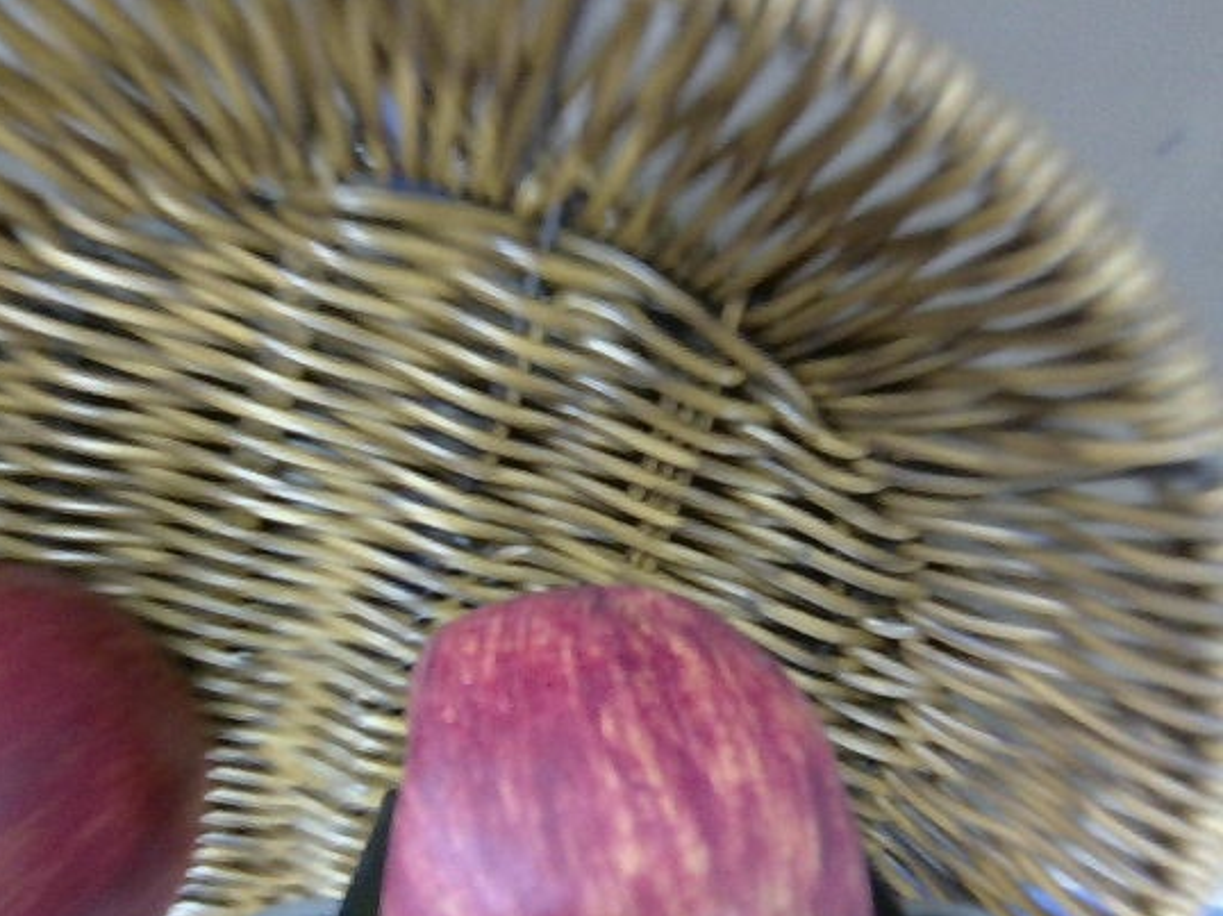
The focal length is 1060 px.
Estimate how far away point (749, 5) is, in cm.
10.5
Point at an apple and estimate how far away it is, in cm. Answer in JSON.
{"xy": [624, 869], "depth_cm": 10.5}
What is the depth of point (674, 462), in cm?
16.7
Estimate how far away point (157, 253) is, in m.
0.16
